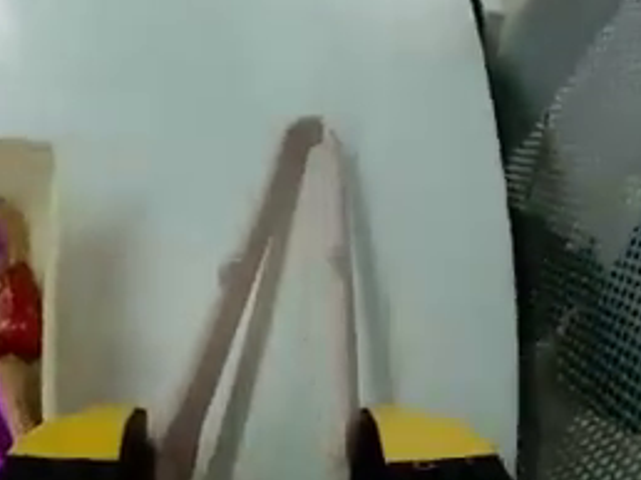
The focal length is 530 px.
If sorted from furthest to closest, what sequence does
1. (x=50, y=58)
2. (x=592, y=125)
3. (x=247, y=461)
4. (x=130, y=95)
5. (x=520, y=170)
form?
1. (x=50, y=58)
2. (x=130, y=95)
3. (x=520, y=170)
4. (x=592, y=125)
5. (x=247, y=461)

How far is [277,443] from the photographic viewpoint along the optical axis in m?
0.127

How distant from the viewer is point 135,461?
0.311ft

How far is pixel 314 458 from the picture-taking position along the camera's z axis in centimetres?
12.4

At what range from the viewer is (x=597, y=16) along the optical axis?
0.188m

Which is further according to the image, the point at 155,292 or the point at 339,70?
the point at 339,70

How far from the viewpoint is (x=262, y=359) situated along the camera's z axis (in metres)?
0.143

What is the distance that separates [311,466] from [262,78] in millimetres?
175

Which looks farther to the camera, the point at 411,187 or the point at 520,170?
the point at 520,170

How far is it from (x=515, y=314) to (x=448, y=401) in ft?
0.115

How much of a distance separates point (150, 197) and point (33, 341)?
7.4cm

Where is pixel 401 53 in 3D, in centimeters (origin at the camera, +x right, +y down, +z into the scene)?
(4.2, -9.0, 24.6)

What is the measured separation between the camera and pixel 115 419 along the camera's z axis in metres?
0.102

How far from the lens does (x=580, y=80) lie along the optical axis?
197 millimetres

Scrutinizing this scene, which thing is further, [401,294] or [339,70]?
[339,70]

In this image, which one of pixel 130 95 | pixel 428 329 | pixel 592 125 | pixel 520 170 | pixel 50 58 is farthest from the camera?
pixel 50 58

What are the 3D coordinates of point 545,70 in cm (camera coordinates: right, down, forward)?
(10.8, -7.6, 22.2)

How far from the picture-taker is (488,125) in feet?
0.674

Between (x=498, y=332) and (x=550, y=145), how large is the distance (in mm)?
96

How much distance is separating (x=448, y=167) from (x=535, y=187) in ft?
0.129

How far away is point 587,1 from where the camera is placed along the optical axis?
0.636 feet

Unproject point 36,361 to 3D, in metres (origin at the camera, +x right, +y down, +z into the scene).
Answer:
(-0.078, 0.036, 0.130)

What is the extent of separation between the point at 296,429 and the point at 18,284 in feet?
0.296
